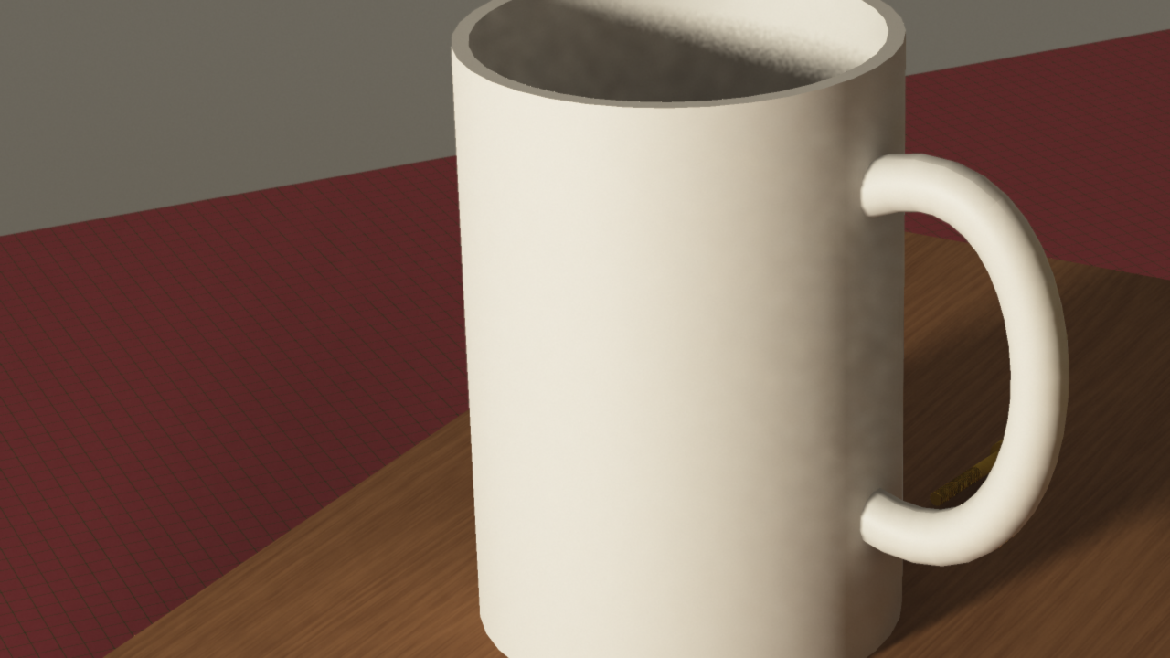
Input: What is the depth value of the mug at (714, 327)? [m] No need to be exact.
Output: Depth: 0.55 m.
Input: Give me the depth of point (907, 295). [m] No need to be exact.
Output: Its depth is about 0.75 m.
Input: Which is the far one, point (473, 306) or point (453, 343)?
Output: Point (453, 343) is farther.
Input: Quick check: how far is point (890, 217) from point (473, 306)? [m] No need to be exact.
Output: I get 0.07 m.
Input: From where this photo was taken, how far away is point (1071, 379)? [m] No need to be exact.
Output: Around 0.71 m.
Input: In this picture, how far from the camera is point (1074, 295)? [m] No need to be exact.
Output: It's roughly 0.75 m from the lens.
Input: From this vantage point, how far off is point (890, 217)? [m] No need to be exact.
Output: About 0.57 m from the camera.
Input: In the actual world, point (907, 295) is how far from point (1071, 379)? [m] No need to be exact.
Output: About 0.06 m, straight-line.
